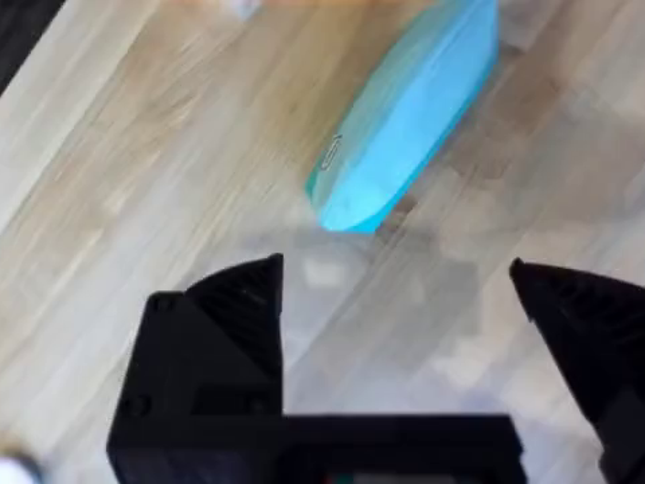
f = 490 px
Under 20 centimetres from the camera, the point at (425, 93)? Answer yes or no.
No.

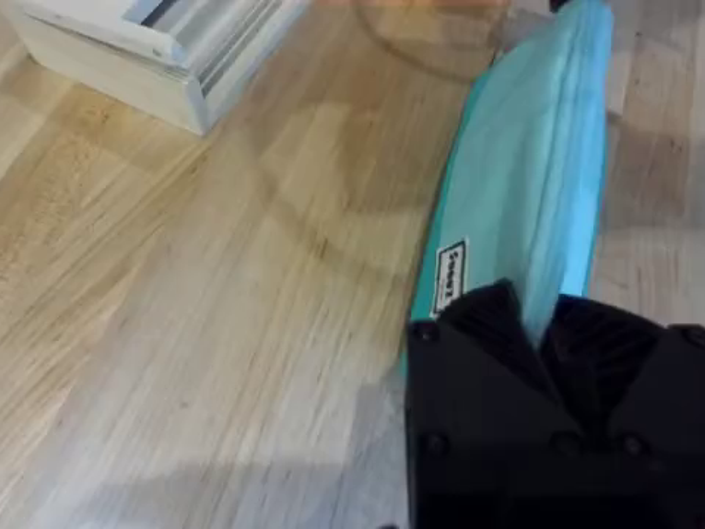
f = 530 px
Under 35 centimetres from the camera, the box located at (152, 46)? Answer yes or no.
Yes.

